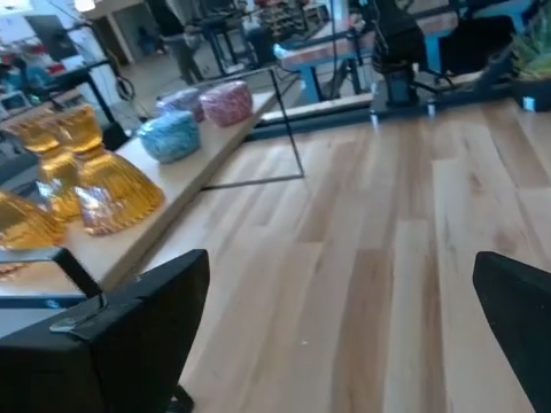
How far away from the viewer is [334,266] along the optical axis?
0.411m

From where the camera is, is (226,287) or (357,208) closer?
(226,287)

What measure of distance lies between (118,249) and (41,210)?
9.8cm

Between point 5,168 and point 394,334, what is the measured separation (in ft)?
12.889

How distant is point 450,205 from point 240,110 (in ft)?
0.919

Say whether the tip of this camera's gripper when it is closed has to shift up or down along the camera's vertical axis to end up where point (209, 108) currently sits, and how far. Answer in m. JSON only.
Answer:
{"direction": "up", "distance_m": 0.140}

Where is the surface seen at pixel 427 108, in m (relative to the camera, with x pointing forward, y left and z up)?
(0.688, -0.291, 0.188)

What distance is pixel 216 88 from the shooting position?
1.532 ft

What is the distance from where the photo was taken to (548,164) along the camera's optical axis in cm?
43.7

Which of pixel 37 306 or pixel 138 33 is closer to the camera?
pixel 37 306

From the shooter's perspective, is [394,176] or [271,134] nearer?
[394,176]

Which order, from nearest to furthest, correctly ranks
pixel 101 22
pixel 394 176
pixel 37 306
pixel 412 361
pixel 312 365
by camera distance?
1. pixel 37 306
2. pixel 412 361
3. pixel 312 365
4. pixel 394 176
5. pixel 101 22

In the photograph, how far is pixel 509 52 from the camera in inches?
23.45

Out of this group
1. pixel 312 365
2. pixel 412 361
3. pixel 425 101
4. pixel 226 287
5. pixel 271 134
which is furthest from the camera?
pixel 271 134

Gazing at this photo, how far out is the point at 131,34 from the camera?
433.1 cm

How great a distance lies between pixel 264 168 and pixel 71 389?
0.657 m

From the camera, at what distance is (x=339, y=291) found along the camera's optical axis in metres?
0.376

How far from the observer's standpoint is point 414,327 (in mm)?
310

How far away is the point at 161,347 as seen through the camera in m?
0.082

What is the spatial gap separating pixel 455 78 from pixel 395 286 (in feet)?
1.864

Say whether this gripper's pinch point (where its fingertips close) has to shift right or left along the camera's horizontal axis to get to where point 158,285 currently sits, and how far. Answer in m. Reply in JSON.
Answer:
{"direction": "left", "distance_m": 0.046}

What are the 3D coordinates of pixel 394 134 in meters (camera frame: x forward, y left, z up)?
(0.653, -0.214, 0.129)

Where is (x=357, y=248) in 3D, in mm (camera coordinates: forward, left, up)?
(423, -95, -48)

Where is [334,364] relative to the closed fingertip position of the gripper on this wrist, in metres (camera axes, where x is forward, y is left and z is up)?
(0.199, -0.030, -0.112)

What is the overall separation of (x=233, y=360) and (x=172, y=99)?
34.0cm

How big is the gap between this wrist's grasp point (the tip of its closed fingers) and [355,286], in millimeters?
281

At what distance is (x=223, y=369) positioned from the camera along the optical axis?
343 mm
